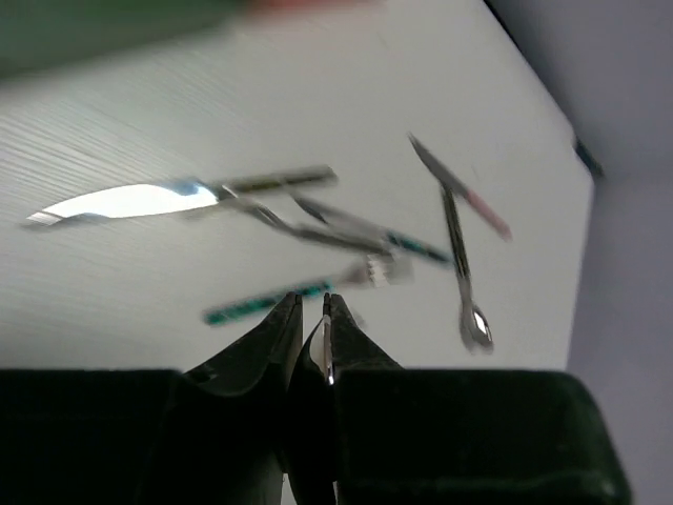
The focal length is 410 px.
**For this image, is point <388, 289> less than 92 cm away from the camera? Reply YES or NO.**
YES

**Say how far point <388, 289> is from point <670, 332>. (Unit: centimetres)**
57.5

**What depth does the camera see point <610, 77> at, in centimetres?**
61.6

